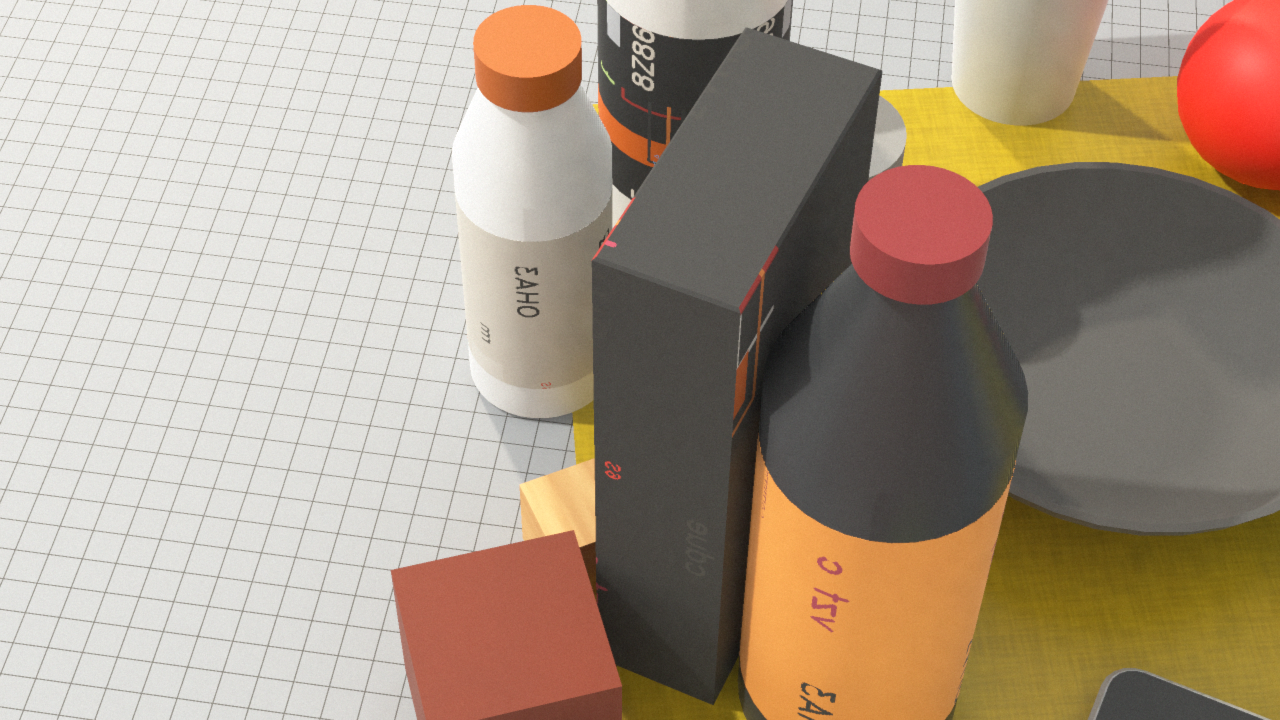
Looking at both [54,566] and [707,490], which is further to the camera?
[54,566]

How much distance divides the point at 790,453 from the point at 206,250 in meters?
0.298

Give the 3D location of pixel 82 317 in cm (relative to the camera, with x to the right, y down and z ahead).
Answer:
(-18.6, -1.4, 69.8)

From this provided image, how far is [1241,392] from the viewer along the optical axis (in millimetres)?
673

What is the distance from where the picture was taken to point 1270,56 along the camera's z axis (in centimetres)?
69.3

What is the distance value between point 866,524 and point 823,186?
0.269 feet

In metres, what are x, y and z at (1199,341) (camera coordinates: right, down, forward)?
(0.184, -0.006, 0.688)

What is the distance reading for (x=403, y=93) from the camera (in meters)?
0.769

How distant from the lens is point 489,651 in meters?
0.554

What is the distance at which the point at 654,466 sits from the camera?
528 millimetres

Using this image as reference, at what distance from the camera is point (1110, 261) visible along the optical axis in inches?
27.56

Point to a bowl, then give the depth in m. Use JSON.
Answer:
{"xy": [1139, 345], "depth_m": 0.687}

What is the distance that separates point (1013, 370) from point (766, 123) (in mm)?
84

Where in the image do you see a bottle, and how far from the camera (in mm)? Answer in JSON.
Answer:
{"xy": [882, 468], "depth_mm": 479}

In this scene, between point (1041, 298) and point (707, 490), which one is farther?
point (1041, 298)

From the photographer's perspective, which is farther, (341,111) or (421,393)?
(341,111)

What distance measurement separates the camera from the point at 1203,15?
80.0 centimetres

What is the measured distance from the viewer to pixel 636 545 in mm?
559

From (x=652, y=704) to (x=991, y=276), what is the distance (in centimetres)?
19.2
